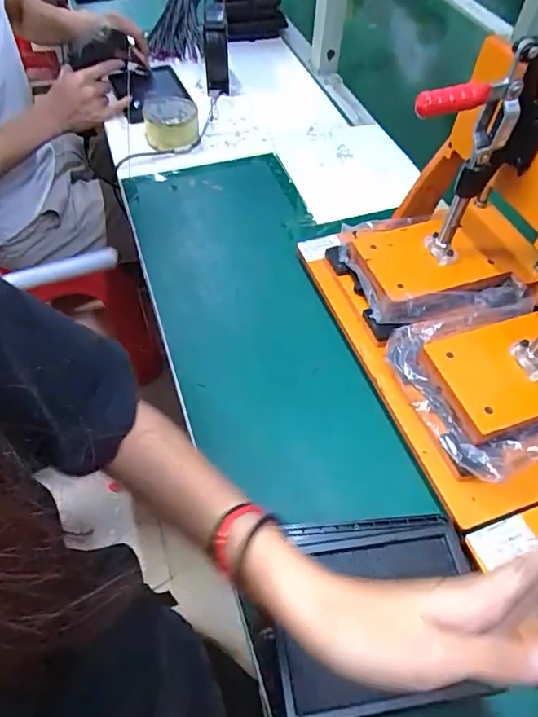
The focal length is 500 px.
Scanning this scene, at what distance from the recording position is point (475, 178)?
0.488 meters

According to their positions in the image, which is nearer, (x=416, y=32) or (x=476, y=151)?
(x=476, y=151)

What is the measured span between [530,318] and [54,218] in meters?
0.807

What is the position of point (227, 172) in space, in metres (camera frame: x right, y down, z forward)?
(-0.062, -0.281, 0.740)

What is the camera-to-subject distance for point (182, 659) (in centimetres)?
53.7

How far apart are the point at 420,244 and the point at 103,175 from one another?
0.654 m

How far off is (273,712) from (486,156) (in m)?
0.499

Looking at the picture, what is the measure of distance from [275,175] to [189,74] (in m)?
0.339

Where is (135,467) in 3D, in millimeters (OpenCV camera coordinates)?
(-97, 79, 361)

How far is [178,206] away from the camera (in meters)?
0.717

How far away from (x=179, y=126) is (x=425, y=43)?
5.729 ft

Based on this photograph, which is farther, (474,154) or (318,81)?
(318,81)

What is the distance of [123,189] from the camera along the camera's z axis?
72.7cm

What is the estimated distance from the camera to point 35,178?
36.16 inches

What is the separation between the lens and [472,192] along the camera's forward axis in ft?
1.647

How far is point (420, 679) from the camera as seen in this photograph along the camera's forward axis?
224 mm

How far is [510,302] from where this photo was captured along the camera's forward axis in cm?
55.0

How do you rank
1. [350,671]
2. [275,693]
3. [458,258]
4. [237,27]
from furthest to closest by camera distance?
[237,27] → [458,258] → [275,693] → [350,671]

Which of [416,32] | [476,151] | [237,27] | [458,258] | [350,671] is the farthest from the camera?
[416,32]

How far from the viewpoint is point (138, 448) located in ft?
1.170

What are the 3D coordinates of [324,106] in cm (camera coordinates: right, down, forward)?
(9.8, -45.3, 88.2)

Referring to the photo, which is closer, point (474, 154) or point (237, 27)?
point (474, 154)

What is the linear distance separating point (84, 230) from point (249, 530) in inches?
32.88
